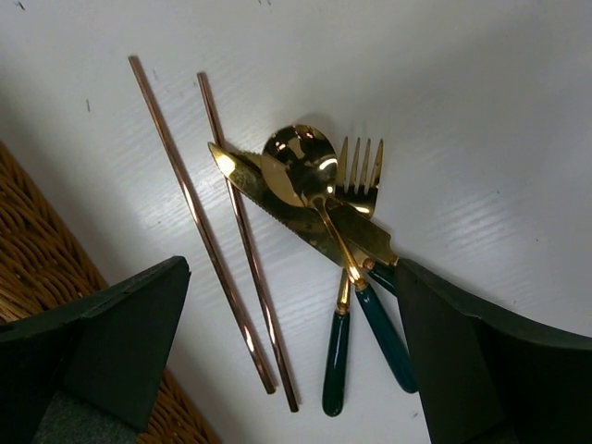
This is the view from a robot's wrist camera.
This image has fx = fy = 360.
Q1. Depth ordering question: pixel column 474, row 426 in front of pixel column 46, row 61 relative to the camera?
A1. yes

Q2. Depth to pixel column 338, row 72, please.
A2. approximately 18.7 cm

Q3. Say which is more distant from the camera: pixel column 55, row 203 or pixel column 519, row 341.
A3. pixel column 55, row 203

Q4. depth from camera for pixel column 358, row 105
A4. approximately 19.1 cm

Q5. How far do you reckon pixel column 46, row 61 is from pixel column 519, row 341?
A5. approximately 25.7 cm

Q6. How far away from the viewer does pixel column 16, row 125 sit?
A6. approximately 21.7 cm

